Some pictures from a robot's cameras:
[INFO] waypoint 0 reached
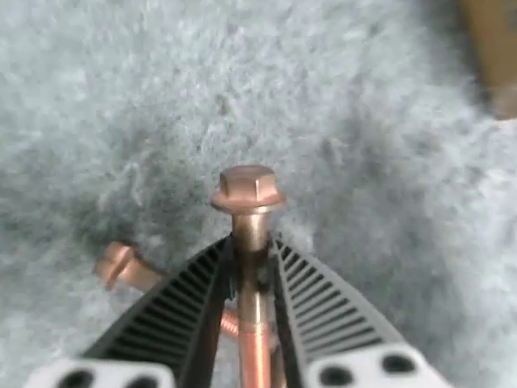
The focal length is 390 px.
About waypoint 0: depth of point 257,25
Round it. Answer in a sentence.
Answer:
It's 0.17 meters away.
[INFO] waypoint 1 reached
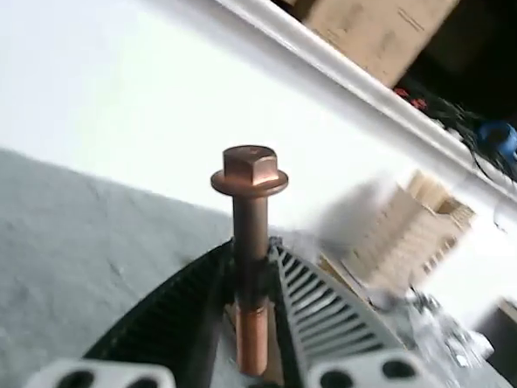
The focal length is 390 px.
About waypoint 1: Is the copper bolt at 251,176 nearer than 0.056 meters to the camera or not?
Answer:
Nope
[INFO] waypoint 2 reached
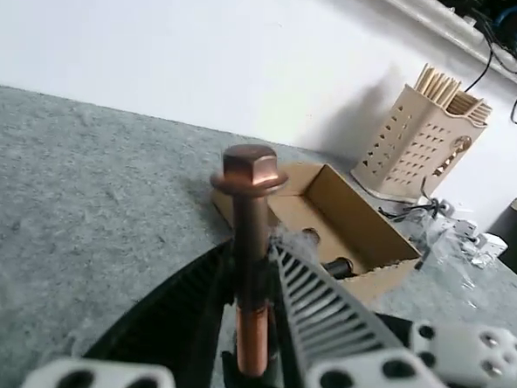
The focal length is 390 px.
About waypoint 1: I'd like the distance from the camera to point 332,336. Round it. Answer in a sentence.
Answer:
I'd estimate 0.09 meters.
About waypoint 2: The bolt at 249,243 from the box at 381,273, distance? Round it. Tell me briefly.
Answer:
About 0.26 meters, straight-line.
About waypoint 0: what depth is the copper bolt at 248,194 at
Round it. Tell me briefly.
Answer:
Somewhere near 0.11 meters.
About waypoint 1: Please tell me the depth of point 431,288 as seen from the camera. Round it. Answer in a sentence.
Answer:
The depth is 0.95 meters.
